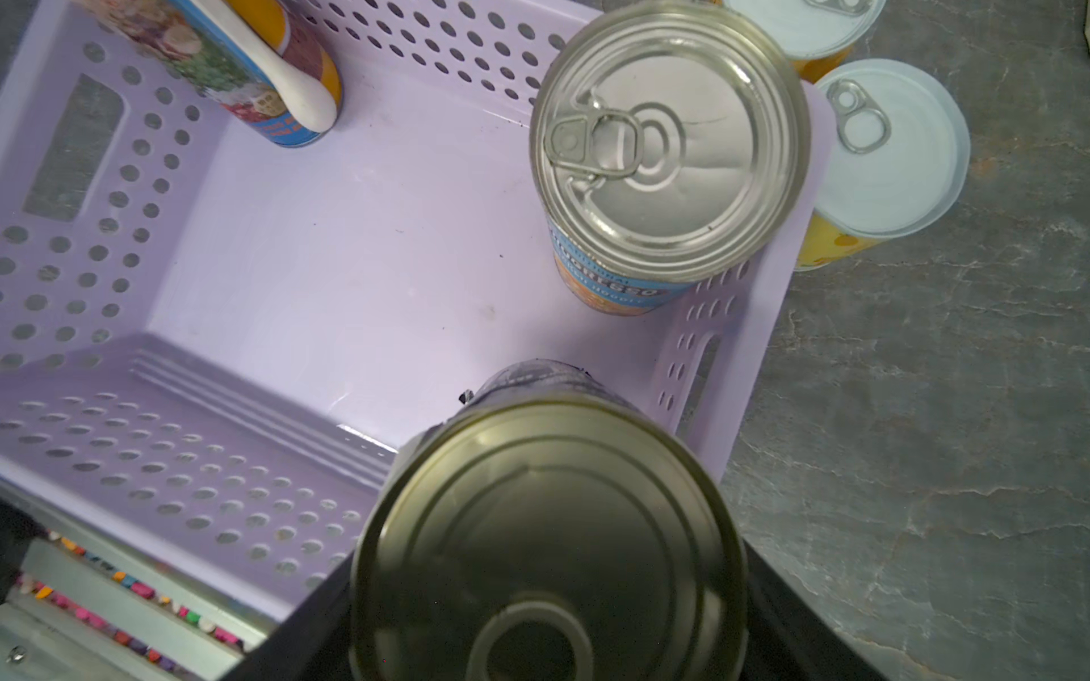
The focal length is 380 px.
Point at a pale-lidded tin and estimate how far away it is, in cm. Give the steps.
Location: (671, 121)
Edges: (537, 186), (808, 111)
Apparent size = √((808 − 537)² + (186 − 111)²) = 281 px
Physical size ≈ 8.1 cm
Depth = focal length × physical size / apparent size = 380 × 8.1 / 281 = 11.0 cm
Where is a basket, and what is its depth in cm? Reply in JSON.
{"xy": [267, 306], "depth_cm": 23.9}
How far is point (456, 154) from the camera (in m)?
0.237
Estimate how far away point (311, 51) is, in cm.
20.6
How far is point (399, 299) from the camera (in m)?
0.234
